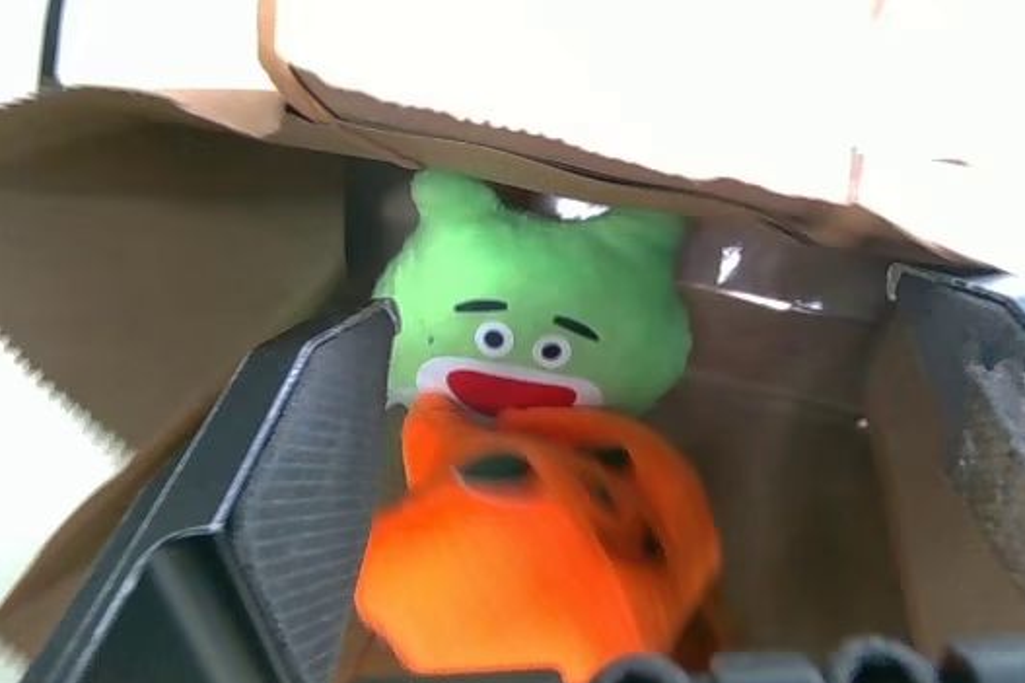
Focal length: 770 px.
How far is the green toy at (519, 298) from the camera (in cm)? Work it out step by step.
True size ≈ 8.6 cm
Endpoints: (376, 285), (686, 314)
Apparent size = √((686 - 376)² + (314 - 285)²) = 311 px
Distance = focal length × true size / apparent size = 770 × 8.6 / 311 = 21.3 cm
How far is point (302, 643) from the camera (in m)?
0.070
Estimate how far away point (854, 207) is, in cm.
9.1
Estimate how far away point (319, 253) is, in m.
0.198
